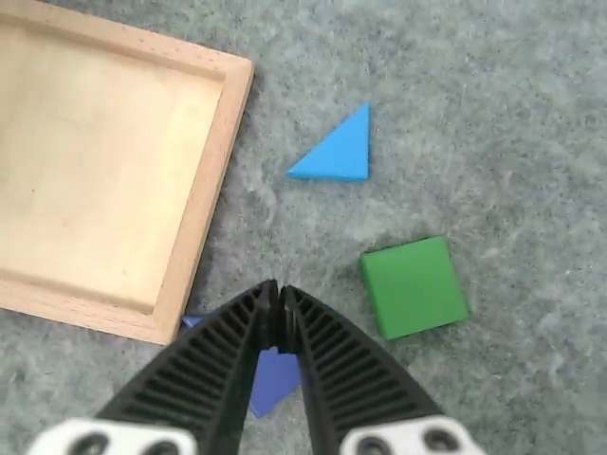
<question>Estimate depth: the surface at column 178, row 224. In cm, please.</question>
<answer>18 cm</answer>
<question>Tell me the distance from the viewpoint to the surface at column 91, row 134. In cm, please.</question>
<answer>18 cm</answer>
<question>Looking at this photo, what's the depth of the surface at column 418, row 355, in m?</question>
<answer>0.18 m</answer>
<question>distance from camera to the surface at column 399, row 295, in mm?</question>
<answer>173 mm</answer>
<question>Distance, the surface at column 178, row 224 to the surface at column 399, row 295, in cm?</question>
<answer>9 cm</answer>
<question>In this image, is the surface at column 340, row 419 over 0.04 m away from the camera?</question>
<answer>Yes</answer>
